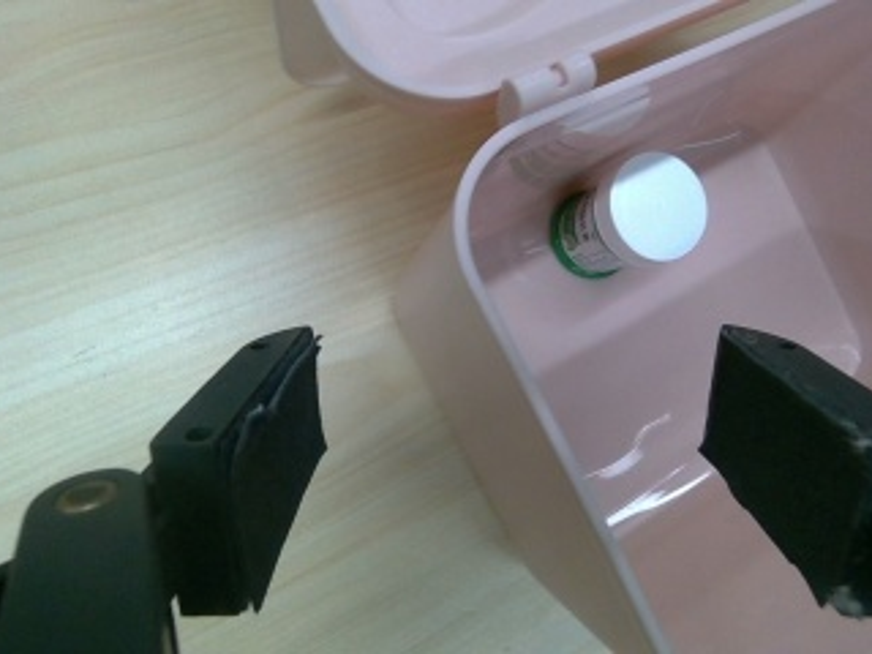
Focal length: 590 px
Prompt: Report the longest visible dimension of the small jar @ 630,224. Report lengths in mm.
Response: 64 mm.

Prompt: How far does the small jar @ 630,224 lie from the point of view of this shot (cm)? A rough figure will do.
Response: 21 cm.

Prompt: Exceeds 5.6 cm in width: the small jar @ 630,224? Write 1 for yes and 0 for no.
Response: 0

